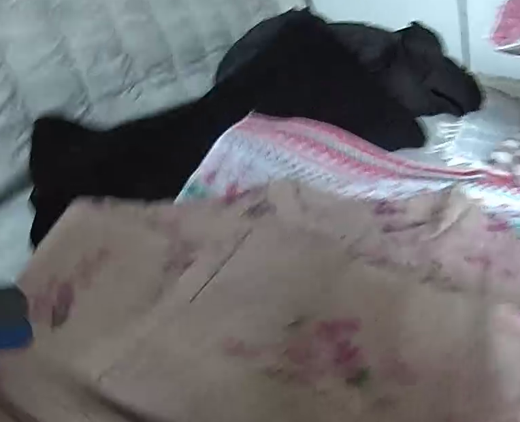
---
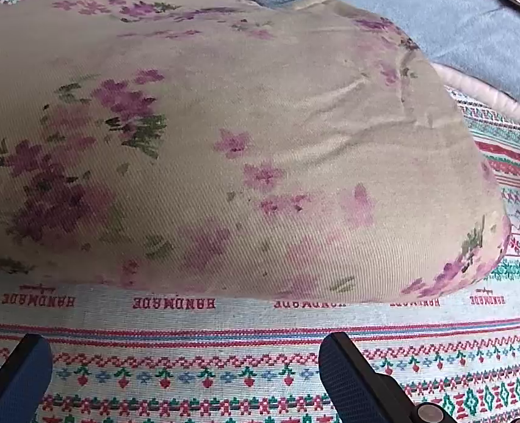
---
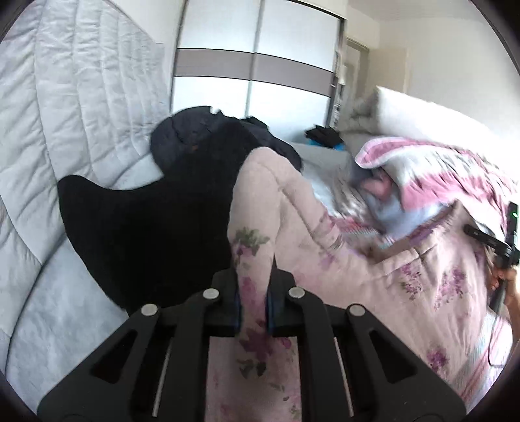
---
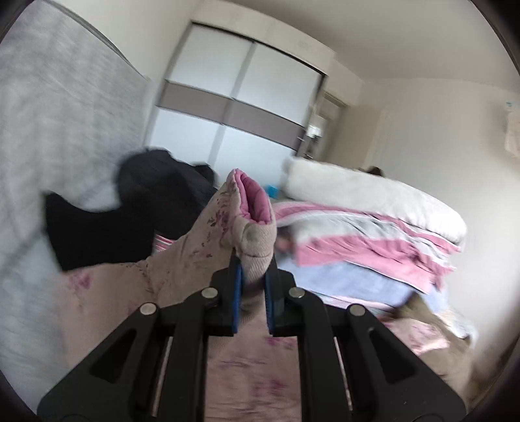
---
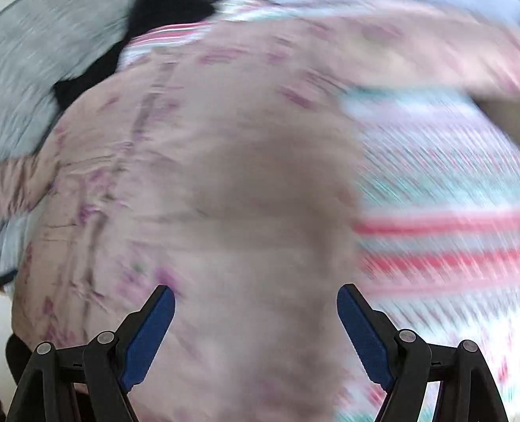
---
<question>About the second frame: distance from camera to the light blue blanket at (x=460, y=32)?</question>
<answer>38.3 cm</answer>
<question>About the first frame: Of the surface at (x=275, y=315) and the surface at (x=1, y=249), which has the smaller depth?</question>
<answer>the surface at (x=275, y=315)</answer>
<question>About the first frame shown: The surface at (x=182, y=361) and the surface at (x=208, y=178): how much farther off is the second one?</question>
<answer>22.5 cm</answer>
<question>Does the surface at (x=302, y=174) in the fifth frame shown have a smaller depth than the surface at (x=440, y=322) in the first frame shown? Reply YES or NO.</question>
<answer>YES</answer>
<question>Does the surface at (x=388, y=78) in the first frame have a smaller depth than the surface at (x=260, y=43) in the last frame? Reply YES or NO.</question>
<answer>NO</answer>
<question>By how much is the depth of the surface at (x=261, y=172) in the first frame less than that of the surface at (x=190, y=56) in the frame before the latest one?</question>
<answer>104.5 cm</answer>
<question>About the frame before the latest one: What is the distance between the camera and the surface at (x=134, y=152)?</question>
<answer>105.5 cm</answer>
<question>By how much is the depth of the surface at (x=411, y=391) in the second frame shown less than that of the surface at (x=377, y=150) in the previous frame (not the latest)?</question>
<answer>203.6 cm</answer>
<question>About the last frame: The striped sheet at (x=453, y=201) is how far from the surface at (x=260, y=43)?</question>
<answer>31.9 cm</answer>
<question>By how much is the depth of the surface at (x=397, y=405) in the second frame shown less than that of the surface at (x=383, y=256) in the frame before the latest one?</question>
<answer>49.1 cm</answer>
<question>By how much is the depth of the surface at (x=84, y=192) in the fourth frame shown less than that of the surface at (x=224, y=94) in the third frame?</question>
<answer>111.6 cm</answer>
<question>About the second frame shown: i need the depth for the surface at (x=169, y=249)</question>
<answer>12.8 cm</answer>
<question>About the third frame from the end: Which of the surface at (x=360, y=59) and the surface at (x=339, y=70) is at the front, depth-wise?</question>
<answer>the surface at (x=339, y=70)</answer>
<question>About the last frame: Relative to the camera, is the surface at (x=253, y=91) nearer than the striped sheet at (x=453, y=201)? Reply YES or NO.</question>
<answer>NO</answer>
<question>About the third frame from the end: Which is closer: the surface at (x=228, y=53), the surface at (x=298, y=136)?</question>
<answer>the surface at (x=228, y=53)</answer>
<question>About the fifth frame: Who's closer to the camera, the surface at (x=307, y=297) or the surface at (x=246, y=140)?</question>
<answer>the surface at (x=307, y=297)</answer>
